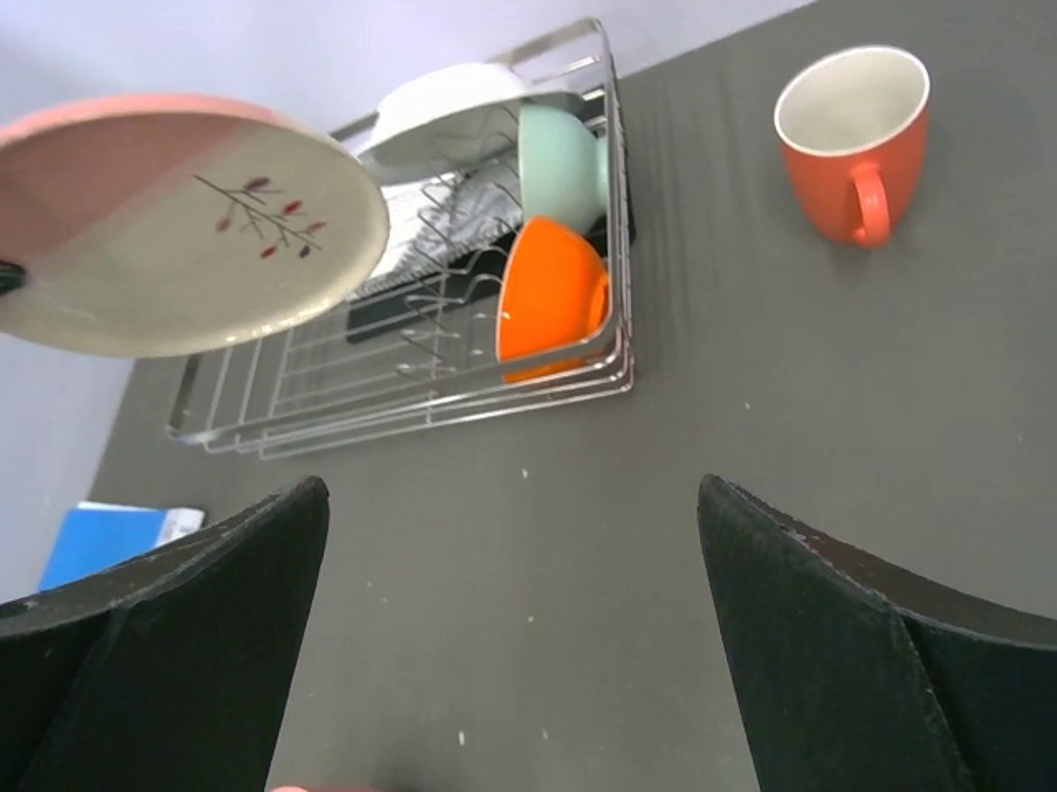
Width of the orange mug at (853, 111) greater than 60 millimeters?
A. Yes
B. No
A
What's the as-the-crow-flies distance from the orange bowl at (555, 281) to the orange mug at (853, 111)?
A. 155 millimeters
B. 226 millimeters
B
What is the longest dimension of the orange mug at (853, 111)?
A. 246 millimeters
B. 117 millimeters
B
